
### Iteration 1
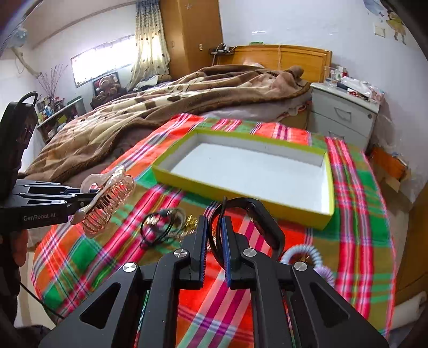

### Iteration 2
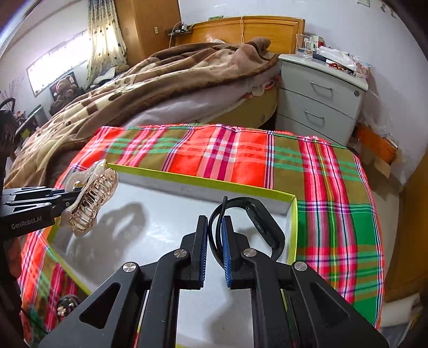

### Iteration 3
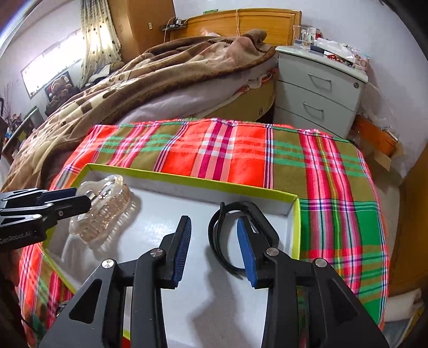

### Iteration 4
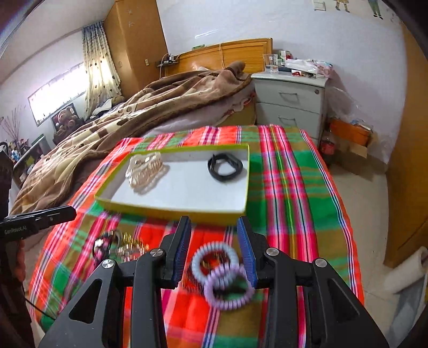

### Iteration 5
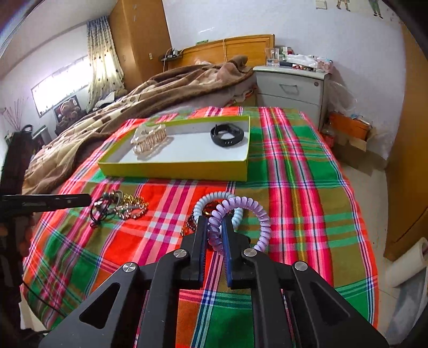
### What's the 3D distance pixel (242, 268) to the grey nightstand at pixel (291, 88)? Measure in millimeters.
They're about 903 mm apart.

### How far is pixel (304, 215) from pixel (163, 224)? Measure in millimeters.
Roughly 163 mm in a straight line.

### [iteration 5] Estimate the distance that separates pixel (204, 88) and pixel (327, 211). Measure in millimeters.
Approximately 739 mm.

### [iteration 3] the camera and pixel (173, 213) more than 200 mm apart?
Nope

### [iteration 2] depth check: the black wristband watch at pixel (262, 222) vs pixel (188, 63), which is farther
Pixel (188, 63) is further.

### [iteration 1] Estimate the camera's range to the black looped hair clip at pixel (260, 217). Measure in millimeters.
It's roughly 120 mm from the lens.

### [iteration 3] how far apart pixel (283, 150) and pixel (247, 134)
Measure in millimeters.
About 54 mm, straight-line.

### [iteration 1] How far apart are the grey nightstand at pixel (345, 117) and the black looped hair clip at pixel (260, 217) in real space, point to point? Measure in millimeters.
Roughly 858 mm in a straight line.

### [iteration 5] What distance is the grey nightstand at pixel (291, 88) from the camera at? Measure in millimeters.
694 mm.

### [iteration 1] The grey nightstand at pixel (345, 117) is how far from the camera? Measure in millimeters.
Depth: 589 mm.

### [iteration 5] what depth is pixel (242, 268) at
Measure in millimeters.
I'd estimate 72 mm.

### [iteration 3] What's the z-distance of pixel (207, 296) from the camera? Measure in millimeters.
Approximately 114 mm.

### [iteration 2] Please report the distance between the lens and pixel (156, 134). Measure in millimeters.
Maybe 283 mm.

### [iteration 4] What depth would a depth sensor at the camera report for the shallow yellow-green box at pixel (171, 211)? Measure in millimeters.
Depth: 210 mm.

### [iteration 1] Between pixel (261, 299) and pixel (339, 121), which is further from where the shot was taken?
Pixel (339, 121) is the more distant one.

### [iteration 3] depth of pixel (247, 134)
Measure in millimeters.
Around 218 mm.

